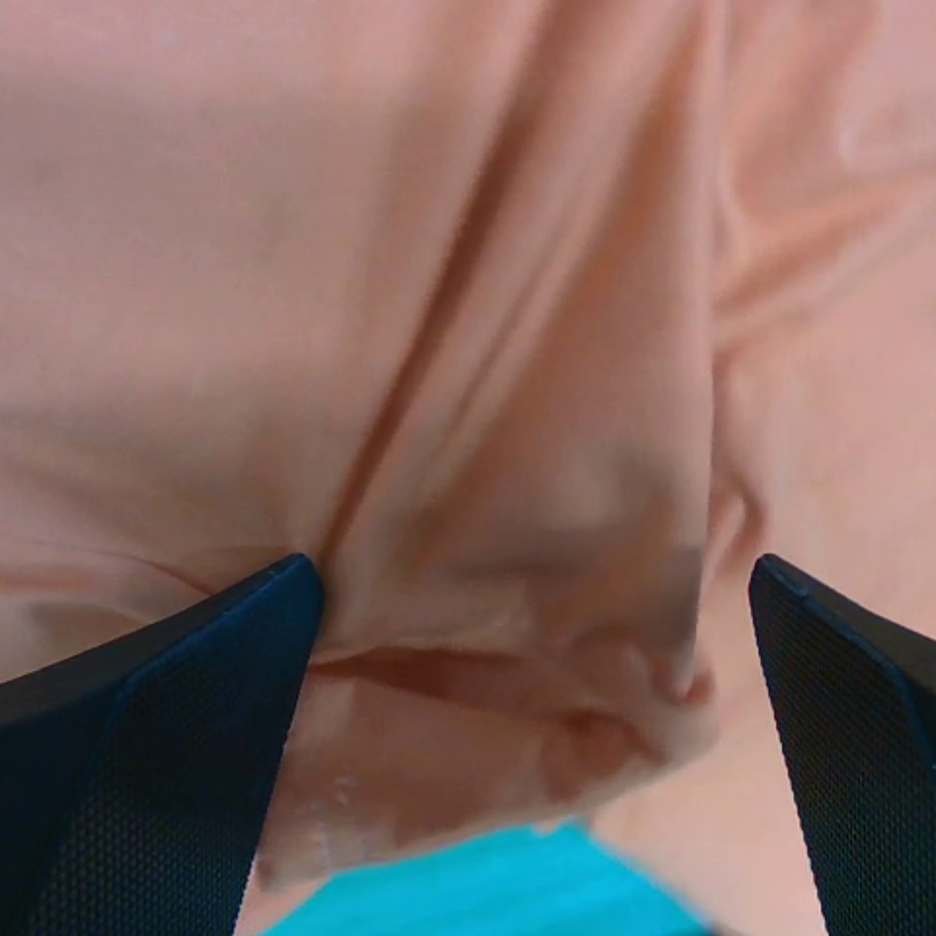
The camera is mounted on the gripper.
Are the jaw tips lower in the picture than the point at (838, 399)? Yes.
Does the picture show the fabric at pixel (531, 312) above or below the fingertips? Above.
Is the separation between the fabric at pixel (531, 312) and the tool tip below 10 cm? Yes.
